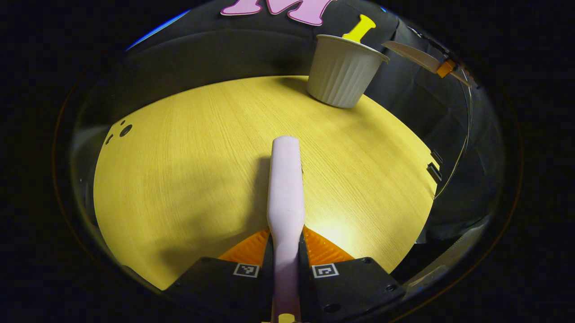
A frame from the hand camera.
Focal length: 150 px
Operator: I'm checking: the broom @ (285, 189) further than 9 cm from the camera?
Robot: Yes
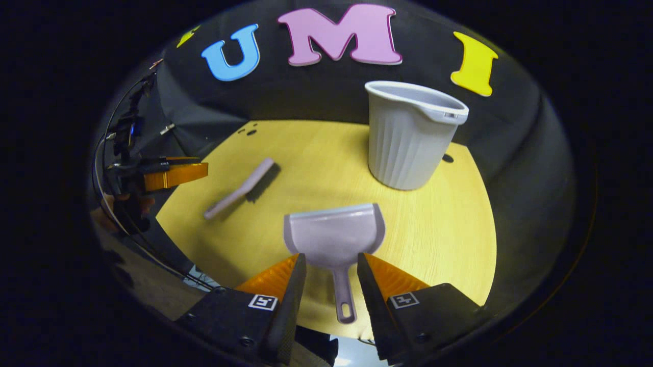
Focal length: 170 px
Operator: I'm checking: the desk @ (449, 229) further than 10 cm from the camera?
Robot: Yes
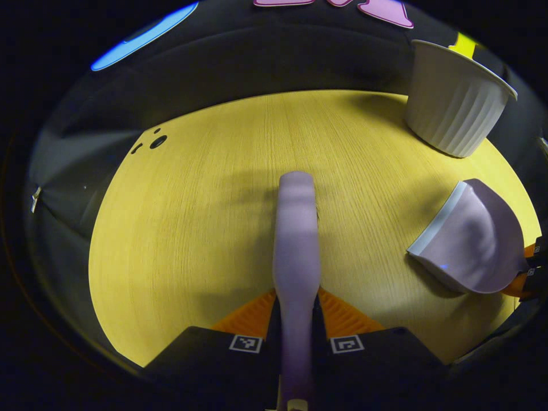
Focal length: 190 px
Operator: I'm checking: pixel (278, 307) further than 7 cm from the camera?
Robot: Yes
